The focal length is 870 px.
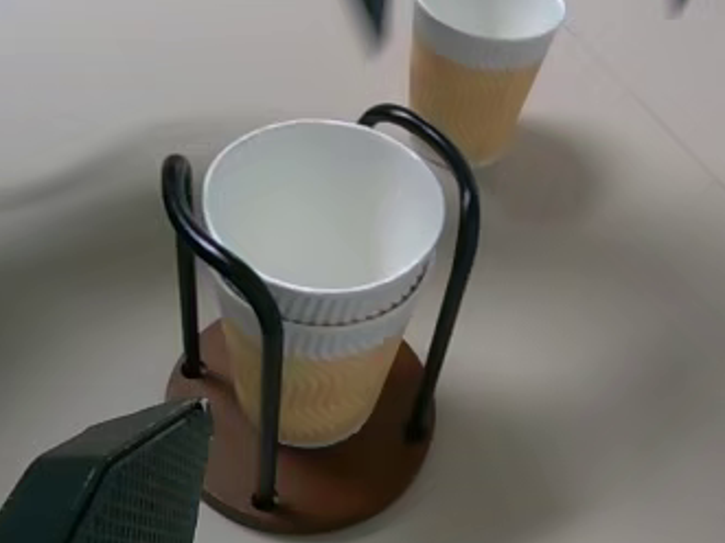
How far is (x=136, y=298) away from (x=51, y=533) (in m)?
0.309

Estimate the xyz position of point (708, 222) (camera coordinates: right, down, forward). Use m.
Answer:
(0.184, -0.026, 0.450)

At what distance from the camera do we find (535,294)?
1.306ft

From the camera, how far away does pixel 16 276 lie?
36.8 centimetres

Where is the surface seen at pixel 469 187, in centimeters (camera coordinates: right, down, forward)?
(3.3, -2.5, 26.4)

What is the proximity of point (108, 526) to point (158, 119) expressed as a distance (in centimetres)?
39.2

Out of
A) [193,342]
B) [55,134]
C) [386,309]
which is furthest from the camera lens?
[55,134]

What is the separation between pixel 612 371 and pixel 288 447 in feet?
0.489

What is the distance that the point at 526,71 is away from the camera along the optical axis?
412 millimetres

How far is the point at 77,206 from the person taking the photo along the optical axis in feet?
1.308

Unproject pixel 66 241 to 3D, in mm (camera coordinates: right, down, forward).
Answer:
(-127, -12, 385)

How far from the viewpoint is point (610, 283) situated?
0.410 metres

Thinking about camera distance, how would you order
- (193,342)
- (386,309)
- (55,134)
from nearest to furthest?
(386,309) → (193,342) → (55,134)

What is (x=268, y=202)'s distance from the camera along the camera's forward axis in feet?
0.910

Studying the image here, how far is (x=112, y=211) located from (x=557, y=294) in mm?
207

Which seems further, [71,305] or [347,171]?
[71,305]

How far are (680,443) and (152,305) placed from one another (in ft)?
0.751

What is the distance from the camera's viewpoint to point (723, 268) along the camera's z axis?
1.404 feet

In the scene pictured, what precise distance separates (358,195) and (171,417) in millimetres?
192

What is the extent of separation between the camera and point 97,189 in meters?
0.407

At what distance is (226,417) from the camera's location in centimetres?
32.5

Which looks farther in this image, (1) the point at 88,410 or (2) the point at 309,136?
(1) the point at 88,410
